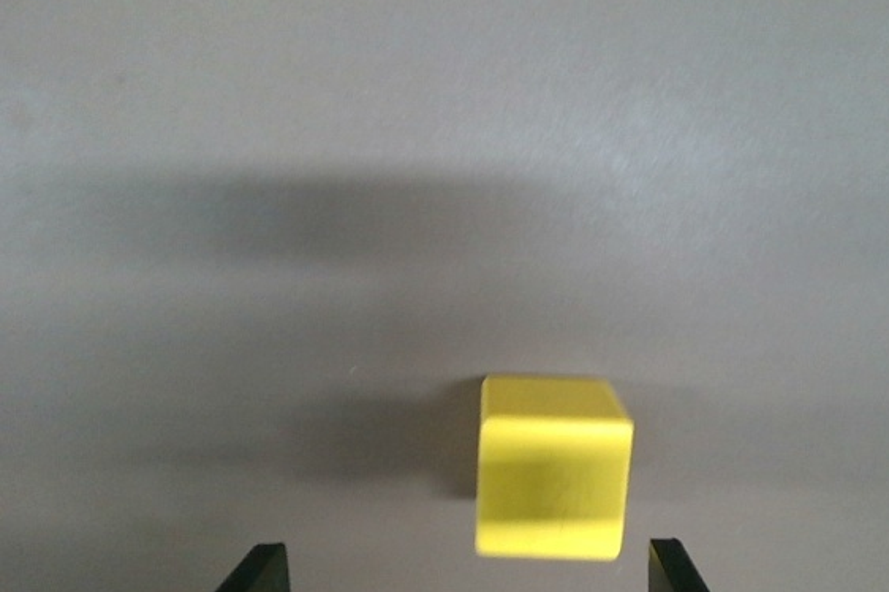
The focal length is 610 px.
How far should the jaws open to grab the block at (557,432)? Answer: 48 millimeters
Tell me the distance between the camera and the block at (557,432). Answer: 198 millimeters
